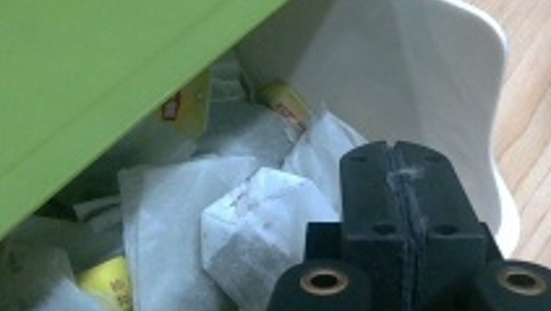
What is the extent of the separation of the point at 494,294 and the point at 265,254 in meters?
0.09

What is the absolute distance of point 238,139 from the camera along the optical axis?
0.637ft

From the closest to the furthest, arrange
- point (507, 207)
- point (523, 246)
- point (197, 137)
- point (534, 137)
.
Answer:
point (507, 207) → point (197, 137) → point (523, 246) → point (534, 137)

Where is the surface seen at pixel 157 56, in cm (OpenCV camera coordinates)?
(-2.2, -1.9, 11.3)

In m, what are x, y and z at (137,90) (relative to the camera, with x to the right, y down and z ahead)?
(-0.025, -0.012, 0.108)

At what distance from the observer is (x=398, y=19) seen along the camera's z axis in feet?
0.47

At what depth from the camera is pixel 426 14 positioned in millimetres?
137

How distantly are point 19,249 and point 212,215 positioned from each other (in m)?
0.05

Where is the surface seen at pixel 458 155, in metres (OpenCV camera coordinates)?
(0.055, 0.000, 0.164)

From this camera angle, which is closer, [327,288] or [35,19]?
[327,288]

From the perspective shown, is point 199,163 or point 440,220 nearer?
point 440,220

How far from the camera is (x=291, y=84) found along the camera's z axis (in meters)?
0.20

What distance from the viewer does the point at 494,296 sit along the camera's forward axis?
0.07 m

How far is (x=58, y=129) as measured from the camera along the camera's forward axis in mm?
109

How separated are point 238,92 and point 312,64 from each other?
0.04m

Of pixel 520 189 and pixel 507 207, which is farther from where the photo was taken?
pixel 520 189

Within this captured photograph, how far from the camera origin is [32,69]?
0.395 feet

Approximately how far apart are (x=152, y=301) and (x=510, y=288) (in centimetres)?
10.9

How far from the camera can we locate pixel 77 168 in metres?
0.10

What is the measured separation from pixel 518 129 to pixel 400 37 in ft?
0.43

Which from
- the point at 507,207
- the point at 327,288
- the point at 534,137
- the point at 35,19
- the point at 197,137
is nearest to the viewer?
the point at 327,288

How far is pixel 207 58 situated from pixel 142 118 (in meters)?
0.02

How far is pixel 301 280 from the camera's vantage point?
75mm
